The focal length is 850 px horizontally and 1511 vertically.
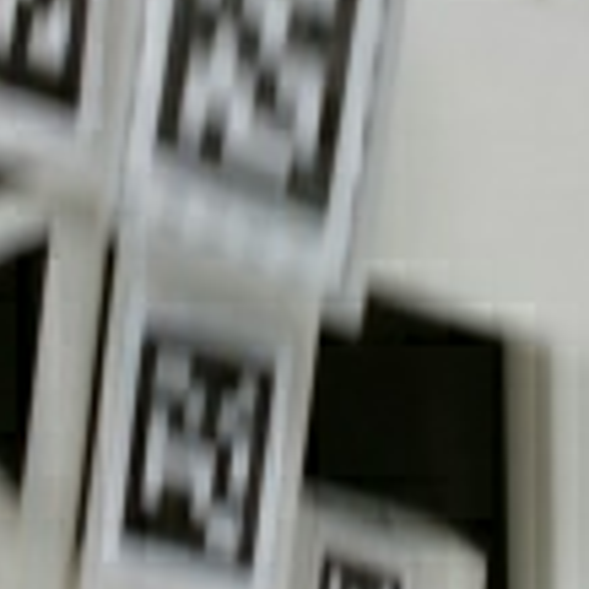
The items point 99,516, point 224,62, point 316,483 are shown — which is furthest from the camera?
point 316,483

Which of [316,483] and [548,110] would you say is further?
[316,483]

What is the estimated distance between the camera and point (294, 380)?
0.424 feet

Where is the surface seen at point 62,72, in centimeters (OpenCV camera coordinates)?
(-3.4, -1.8, 12.4)

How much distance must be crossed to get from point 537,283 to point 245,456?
4.7 centimetres

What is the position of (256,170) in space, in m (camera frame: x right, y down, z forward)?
(-0.004, -0.008, 0.096)

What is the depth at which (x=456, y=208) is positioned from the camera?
5.07 inches

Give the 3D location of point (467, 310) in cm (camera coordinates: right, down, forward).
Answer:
(2.6, 0.1, 13.0)

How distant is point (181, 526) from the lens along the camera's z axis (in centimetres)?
12.9

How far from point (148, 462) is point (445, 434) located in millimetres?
125

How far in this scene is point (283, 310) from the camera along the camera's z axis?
0.128 meters

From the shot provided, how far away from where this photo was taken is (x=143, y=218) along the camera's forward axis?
9.5cm

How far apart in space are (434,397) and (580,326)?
10.3 cm

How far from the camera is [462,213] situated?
12.9cm

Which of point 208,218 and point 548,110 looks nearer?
point 208,218

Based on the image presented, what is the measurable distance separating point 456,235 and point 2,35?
0.226 feet

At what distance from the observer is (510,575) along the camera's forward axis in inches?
9.31

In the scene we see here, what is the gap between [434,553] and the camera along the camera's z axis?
0.209 meters

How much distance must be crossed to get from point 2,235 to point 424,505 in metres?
0.137

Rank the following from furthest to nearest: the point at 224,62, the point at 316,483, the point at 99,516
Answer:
1. the point at 316,483
2. the point at 99,516
3. the point at 224,62

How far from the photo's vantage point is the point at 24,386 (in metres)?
0.221
